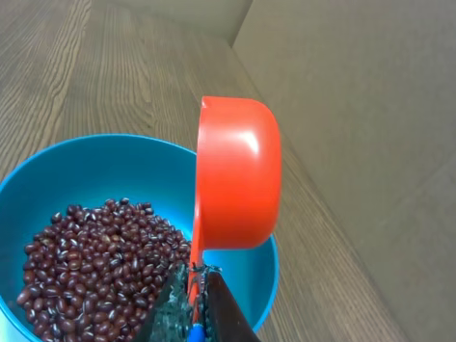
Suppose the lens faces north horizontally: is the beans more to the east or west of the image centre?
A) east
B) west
B
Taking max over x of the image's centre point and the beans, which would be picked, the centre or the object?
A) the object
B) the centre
B
